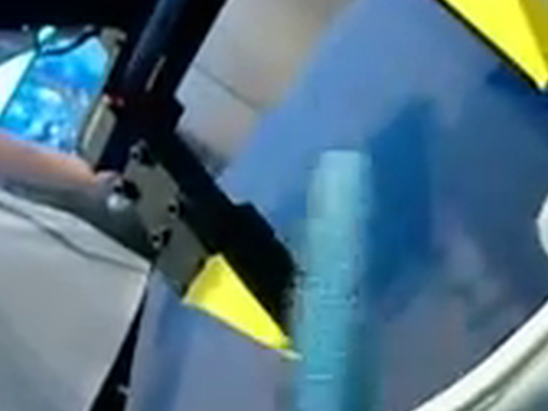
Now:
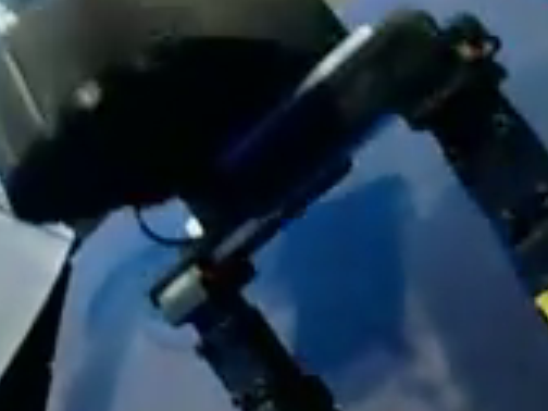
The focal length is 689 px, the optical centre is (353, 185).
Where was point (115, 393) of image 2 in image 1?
[178, 391]
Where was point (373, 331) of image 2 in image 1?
[405, 244]
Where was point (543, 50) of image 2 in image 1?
out of view
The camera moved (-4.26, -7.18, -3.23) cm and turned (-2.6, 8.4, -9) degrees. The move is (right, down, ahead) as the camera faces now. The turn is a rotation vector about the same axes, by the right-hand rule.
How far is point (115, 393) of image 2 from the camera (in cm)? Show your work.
Match in image 1: (178, 391)
Lens distortion: too large to triangulate
Depth by eye ≈ 58.5 cm
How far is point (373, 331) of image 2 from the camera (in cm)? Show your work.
Match in image 1: (405, 244)
Lens distortion: small
Corrected for the turn = (405, 244) rotated by (2.6, -8.4, 9) degrees = (297, 212)
Parallax in y = 212 − 331 = -119 px
Pixels from centre = 212 − 185 = 27 px
Depth = (focal length × move down − pixels from centre × move ahead) / parallax = (689 × (-7.18) − 27 × (-3.23)) / (-119) = (-4947.02 − (-87.21)) / (-119) = -4859.81 / (-119) = 40.8 cm
